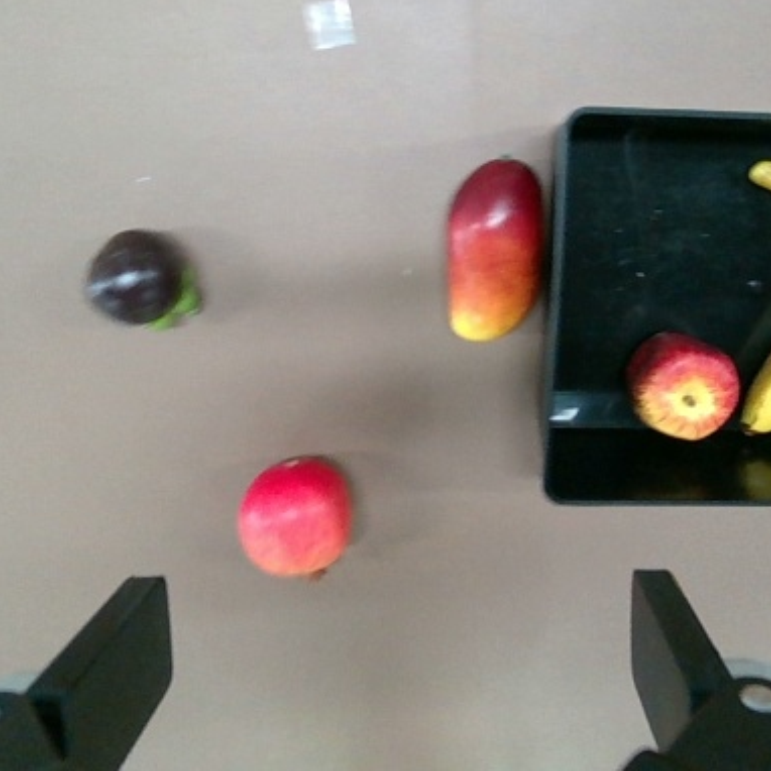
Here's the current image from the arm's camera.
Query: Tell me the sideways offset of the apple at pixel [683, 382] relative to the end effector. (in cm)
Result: 15.8 cm to the right
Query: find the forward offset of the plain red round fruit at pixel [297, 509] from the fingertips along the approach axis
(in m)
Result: About 0.352 m
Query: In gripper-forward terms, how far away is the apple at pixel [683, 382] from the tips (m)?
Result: About 0.341 m
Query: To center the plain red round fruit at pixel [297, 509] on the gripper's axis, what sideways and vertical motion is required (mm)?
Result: 96 mm to the left; 113 mm down
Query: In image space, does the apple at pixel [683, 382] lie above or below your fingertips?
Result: Above
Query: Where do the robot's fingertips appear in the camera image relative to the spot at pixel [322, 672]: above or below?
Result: Above
